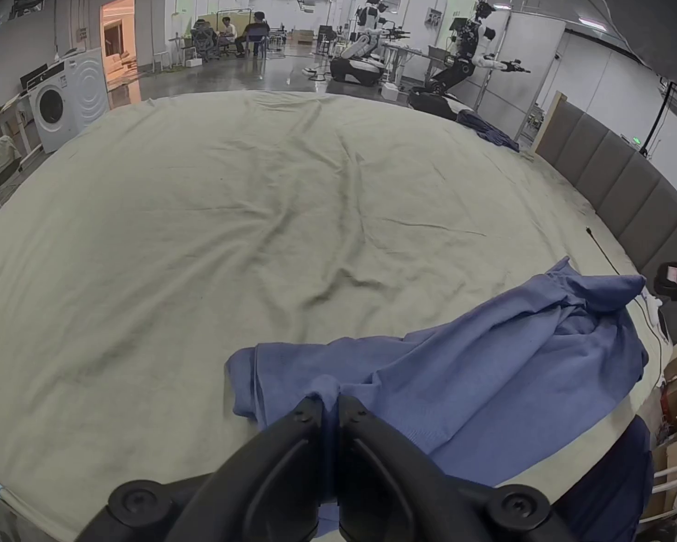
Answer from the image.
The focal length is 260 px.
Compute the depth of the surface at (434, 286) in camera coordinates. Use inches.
Approximately 11.3 in.
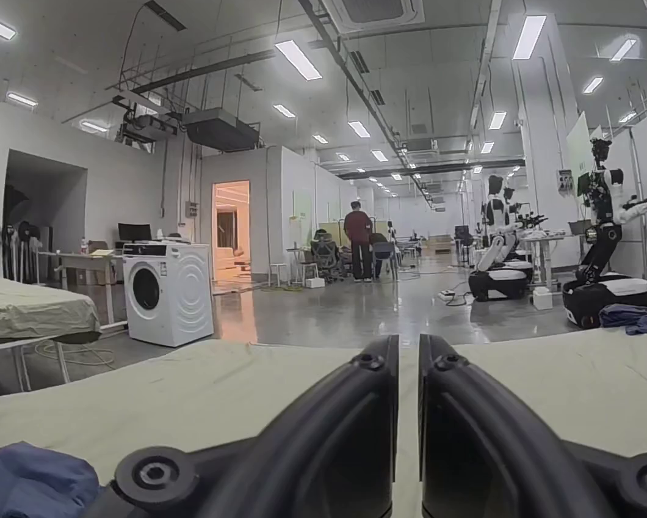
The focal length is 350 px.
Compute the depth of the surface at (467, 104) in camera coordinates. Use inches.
Approximately 305.2 in.
